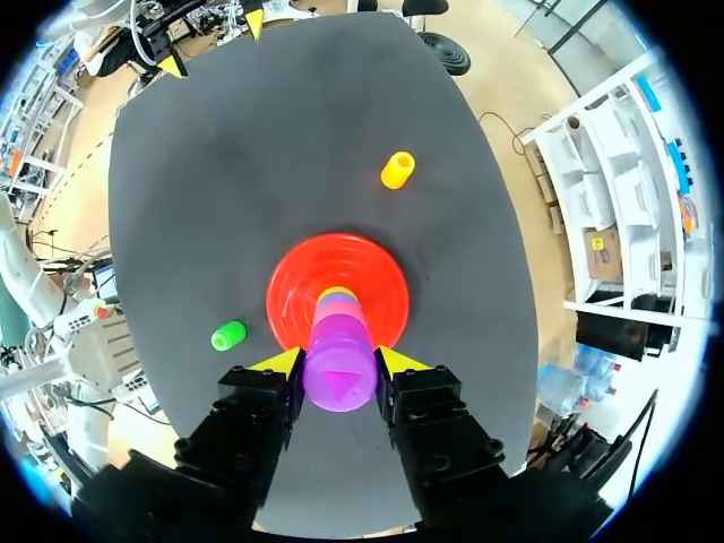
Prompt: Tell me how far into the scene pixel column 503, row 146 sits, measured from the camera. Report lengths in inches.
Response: 41.7

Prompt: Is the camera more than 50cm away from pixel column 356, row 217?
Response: No.

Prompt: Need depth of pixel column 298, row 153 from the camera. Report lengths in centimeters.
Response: 29.0

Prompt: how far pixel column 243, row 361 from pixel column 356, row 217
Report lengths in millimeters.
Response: 243

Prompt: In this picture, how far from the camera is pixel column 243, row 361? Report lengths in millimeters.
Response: 284

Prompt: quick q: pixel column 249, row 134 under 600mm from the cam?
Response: Yes.

